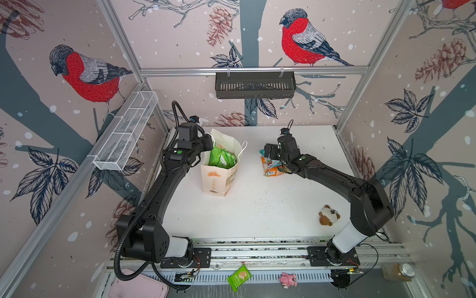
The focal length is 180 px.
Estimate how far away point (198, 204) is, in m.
0.913
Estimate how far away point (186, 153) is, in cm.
56.7
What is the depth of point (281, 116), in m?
1.213
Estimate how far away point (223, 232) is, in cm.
81.5
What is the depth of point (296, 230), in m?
0.813
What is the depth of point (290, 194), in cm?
93.8
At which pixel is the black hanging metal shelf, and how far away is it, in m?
(240, 86), 1.068 m
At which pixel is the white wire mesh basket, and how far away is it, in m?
(144, 102), 0.934 m
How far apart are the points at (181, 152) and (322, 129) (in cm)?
99.8
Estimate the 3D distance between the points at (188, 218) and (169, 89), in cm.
72.0
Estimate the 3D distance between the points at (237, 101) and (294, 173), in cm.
63.9
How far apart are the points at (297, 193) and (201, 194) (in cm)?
49.6
